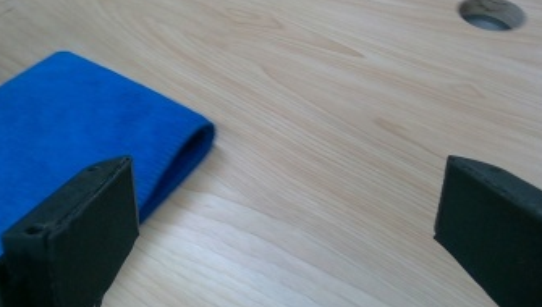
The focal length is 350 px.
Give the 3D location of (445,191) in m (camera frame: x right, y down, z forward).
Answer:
(0.045, 0.010, 0.092)

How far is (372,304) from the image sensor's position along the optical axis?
0.165 metres

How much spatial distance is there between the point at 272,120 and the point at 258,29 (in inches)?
3.98

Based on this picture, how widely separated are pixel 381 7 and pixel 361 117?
12.9cm

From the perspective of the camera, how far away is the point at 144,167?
18.5cm

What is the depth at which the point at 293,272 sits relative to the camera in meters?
0.174

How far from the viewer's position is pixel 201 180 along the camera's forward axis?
0.208m

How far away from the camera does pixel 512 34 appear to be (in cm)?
27.3

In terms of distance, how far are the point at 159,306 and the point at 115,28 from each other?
0.245 m

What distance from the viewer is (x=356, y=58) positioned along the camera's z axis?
264mm

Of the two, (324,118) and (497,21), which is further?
(497,21)

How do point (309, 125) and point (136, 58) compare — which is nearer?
point (309, 125)

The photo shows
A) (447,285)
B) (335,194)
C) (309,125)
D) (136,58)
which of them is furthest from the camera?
(136,58)

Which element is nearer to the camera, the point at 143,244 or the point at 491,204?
the point at 491,204

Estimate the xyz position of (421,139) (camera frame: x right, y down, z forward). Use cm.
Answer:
(9.2, -0.8, 21.8)

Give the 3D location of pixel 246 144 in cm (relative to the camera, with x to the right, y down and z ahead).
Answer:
(-1.5, -0.6, 22.1)

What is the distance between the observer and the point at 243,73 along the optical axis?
0.260 metres

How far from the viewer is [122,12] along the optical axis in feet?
1.043

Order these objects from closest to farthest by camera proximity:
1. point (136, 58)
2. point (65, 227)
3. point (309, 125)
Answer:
point (65, 227), point (309, 125), point (136, 58)

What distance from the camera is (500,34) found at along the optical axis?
274 mm

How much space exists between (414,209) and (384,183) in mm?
21

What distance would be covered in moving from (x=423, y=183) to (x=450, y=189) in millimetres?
118

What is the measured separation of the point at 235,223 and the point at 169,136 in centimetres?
6.0
